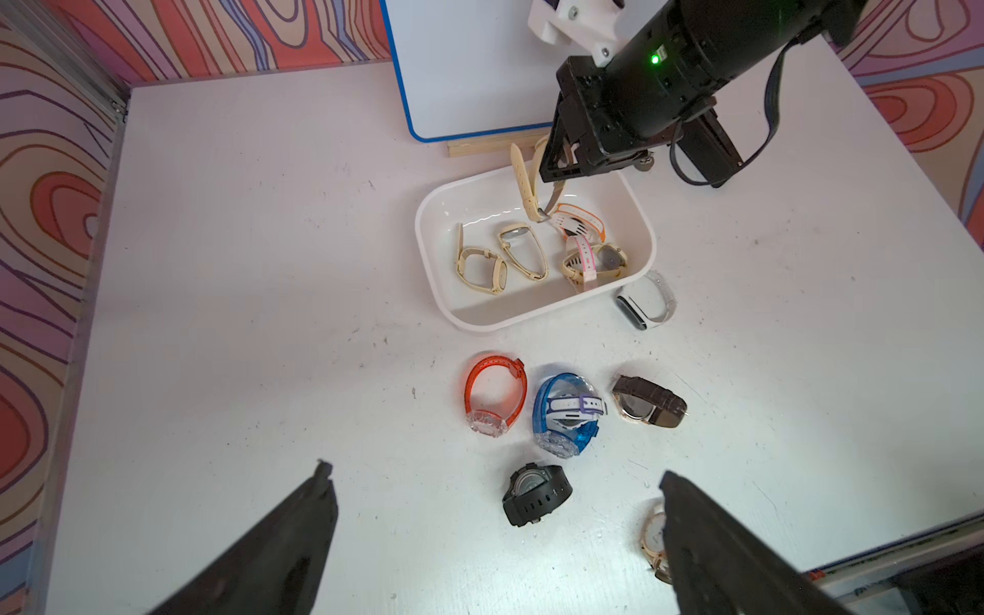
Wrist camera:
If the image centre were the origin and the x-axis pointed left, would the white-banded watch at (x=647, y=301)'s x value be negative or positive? negative
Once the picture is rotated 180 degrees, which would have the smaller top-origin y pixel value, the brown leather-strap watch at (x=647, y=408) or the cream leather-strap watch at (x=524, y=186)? the brown leather-strap watch
